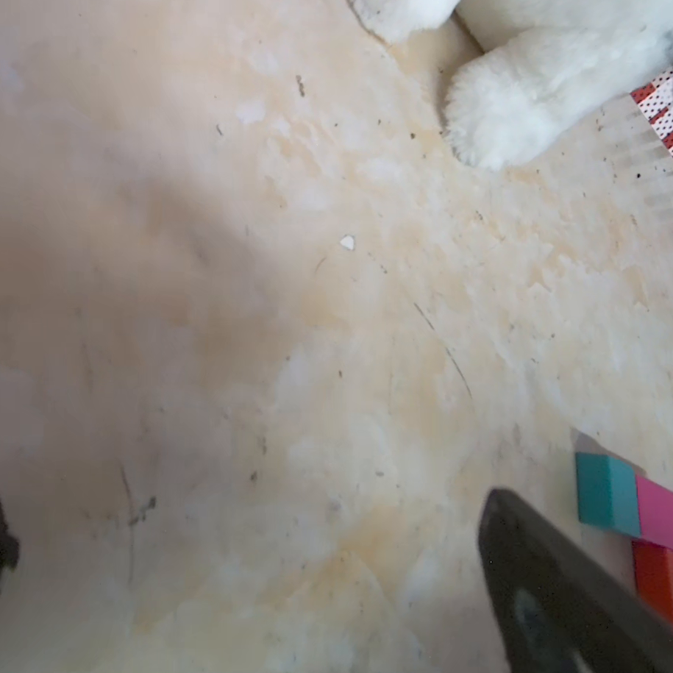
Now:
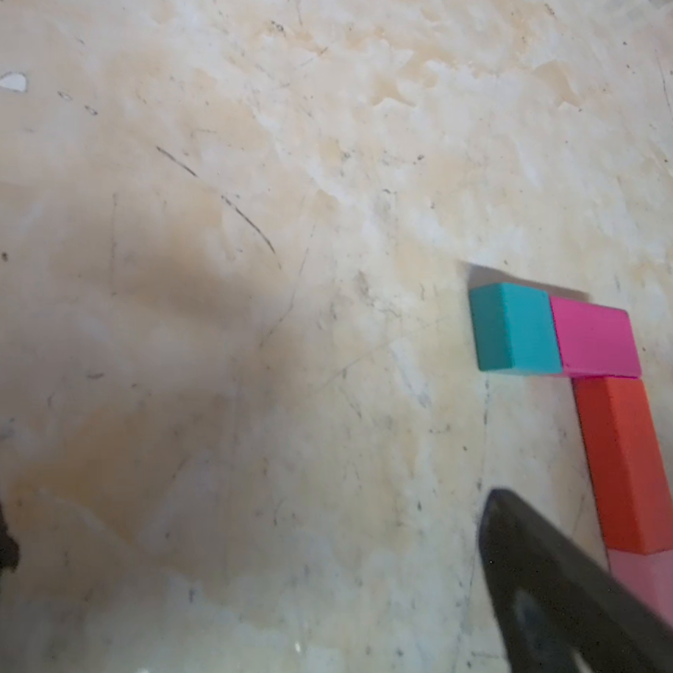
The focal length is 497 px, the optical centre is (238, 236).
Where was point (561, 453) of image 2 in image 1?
hidden
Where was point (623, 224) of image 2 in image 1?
[669, 415]
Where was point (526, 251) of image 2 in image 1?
[610, 426]
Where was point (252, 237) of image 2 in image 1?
[460, 384]
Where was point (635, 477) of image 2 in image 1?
out of view
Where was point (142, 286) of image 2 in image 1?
[404, 410]
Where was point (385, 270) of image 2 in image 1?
[529, 425]
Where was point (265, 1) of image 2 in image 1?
[474, 194]
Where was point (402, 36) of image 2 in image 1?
[547, 232]
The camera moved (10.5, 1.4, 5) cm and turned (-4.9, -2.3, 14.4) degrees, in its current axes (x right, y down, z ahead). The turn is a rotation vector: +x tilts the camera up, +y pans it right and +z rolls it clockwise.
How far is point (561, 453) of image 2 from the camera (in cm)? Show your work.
In image 1: hidden, so can't triangulate
Depth by eye ≈ 19.9 cm
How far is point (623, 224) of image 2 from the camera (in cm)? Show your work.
In image 1: (669, 415)
Lens distortion: small, but non-square pixels can throw off triangulation
Depth by eye ≈ 28.0 cm
